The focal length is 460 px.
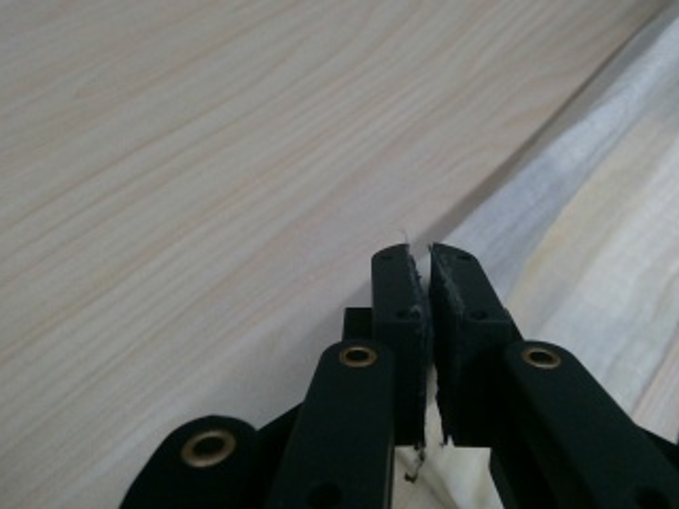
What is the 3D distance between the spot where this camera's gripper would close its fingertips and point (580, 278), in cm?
10.0

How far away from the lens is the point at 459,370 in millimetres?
77

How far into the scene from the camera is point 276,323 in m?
0.17

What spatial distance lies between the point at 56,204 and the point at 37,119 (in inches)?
2.16

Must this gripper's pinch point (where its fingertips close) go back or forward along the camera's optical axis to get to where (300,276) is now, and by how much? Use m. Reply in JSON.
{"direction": "forward", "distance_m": 0.069}

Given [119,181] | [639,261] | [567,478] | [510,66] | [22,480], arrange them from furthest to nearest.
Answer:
1. [510,66]
2. [119,181]
3. [639,261]
4. [22,480]
5. [567,478]

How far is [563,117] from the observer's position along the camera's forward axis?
0.22m

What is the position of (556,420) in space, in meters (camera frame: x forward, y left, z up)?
(0.056, -0.028, -0.021)

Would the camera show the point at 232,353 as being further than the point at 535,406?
Yes

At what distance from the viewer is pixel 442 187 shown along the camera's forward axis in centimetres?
20.1

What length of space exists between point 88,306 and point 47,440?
4.6 cm

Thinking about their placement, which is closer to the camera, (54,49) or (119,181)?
(119,181)

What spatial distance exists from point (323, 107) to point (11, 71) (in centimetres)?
15.9

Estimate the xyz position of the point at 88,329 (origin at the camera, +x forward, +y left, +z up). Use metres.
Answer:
(0.174, 0.090, -0.027)

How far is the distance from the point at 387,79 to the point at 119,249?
15.0 cm

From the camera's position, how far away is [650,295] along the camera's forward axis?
171 mm

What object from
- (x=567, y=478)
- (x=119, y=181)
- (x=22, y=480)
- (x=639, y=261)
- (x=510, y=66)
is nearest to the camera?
(x=567, y=478)

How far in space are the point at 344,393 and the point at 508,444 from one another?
29 millimetres

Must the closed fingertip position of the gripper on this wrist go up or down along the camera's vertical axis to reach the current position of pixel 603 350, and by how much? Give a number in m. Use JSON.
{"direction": "down", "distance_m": 0.028}

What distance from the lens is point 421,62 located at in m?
0.24

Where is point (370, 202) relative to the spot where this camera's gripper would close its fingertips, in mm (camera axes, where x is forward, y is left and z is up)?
(86, 6, 30)

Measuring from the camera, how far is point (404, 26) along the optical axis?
0.26 metres

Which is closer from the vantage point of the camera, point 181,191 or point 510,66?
point 181,191

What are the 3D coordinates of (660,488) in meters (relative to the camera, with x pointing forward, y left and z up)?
(0.045, -0.034, -0.025)

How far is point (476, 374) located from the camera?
7.7 centimetres

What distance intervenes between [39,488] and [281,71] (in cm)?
20.1

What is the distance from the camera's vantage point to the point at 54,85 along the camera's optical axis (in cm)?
24.0
